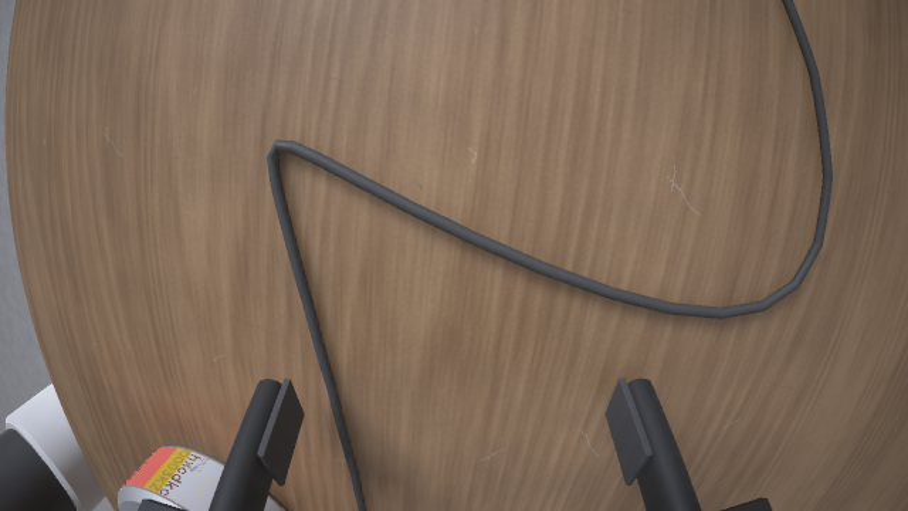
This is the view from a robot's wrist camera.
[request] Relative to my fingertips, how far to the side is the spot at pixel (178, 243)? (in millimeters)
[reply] 83 millimetres left
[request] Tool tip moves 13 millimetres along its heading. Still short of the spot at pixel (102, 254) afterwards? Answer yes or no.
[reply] Yes
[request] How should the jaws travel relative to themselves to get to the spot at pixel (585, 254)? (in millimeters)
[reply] 31 millimetres right / 35 millimetres up / 15 millimetres forward
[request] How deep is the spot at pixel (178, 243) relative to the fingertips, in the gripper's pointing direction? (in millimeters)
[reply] 26 millimetres
